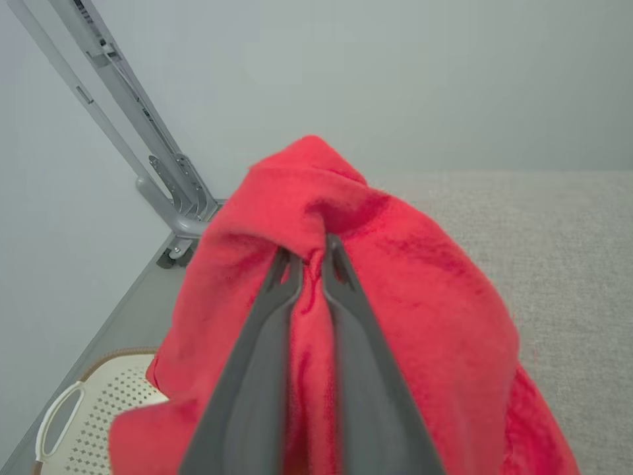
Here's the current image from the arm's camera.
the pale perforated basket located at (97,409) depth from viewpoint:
54 cm
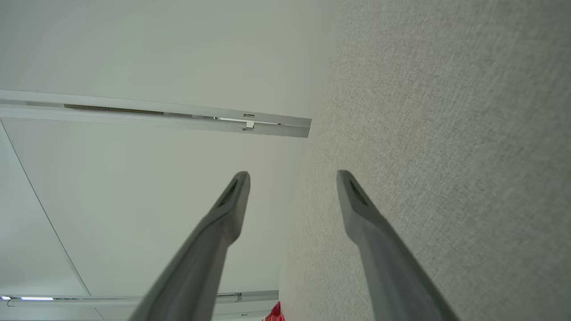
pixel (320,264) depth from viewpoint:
32 cm
